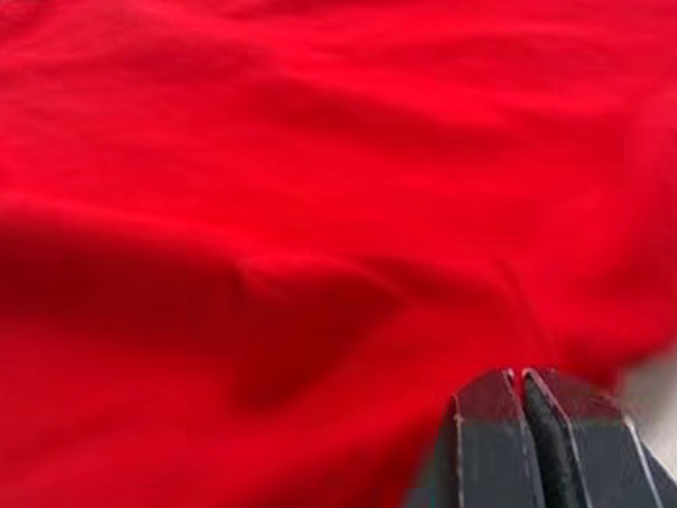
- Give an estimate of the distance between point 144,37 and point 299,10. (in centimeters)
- 5.1 cm
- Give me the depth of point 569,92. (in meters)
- 0.207 m
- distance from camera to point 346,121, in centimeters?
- 21.8 cm
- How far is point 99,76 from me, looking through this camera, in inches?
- 10.1 in
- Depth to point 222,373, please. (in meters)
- 0.151 m
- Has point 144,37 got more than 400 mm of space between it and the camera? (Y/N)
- N
